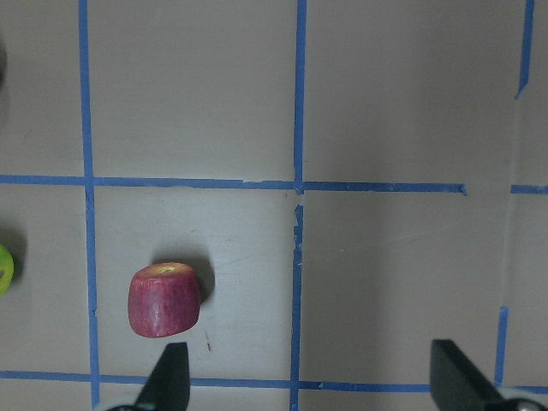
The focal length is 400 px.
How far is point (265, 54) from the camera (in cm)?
43.2
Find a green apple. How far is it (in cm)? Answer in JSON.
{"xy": [6, 261], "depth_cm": 44.4}
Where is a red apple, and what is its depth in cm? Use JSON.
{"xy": [164, 290], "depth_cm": 39.8}
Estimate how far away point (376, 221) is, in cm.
45.0
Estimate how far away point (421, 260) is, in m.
0.45
